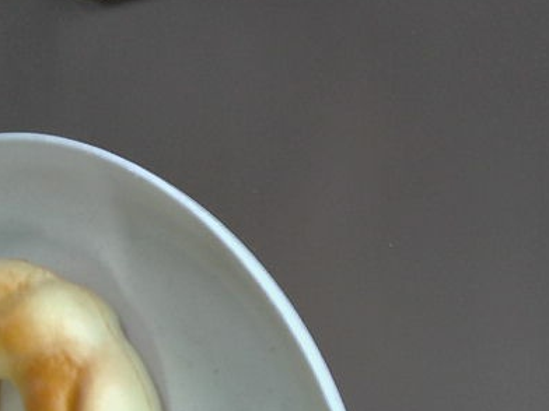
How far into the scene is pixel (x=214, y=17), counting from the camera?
19.3 inches.
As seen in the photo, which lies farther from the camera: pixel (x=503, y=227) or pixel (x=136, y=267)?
Pixel (x=503, y=227).
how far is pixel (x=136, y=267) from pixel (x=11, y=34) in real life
18.1 inches.
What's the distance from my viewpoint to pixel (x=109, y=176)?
7.1 inches.
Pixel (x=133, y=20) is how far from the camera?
20.6 inches.
